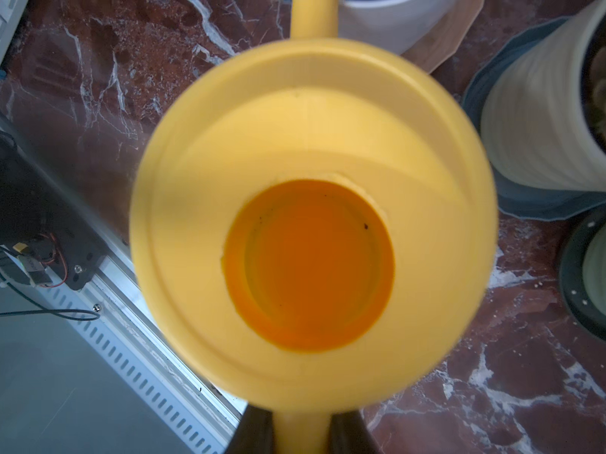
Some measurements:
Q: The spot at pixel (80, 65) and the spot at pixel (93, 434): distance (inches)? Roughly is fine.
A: They're about 17 in apart.
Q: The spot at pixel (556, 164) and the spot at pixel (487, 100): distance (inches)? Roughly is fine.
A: They're about 3 in apart.
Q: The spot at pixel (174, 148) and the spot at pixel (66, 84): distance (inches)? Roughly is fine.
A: They're about 13 in apart.
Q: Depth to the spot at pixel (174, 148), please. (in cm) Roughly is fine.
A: That's 7 cm.
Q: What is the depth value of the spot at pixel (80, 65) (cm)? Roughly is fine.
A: 27 cm from the camera.
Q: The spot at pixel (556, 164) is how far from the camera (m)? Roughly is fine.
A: Roughly 0.15 m from the viewpoint.
